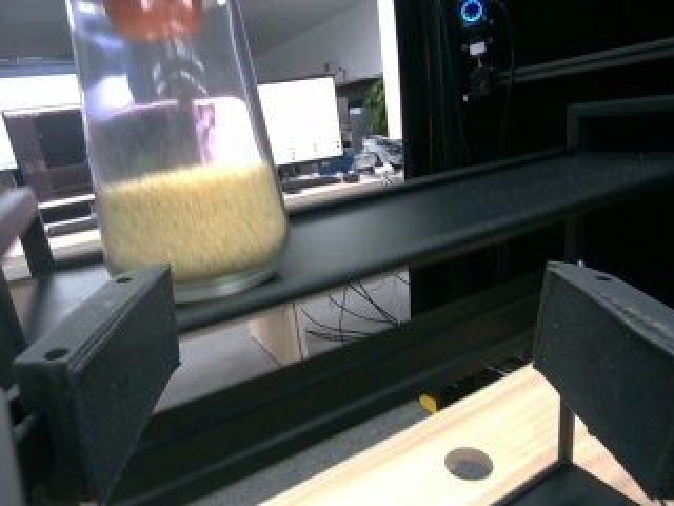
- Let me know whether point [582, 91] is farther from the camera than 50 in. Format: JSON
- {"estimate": false}
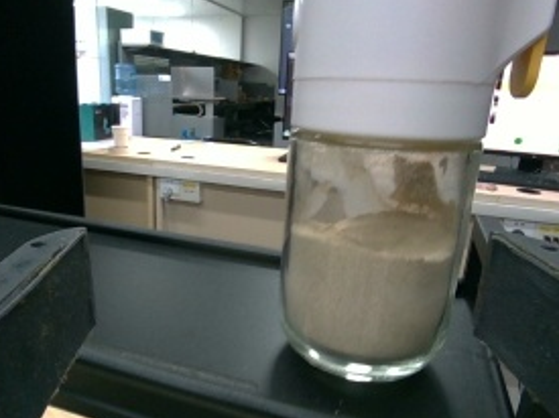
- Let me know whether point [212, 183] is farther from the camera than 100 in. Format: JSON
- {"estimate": false}
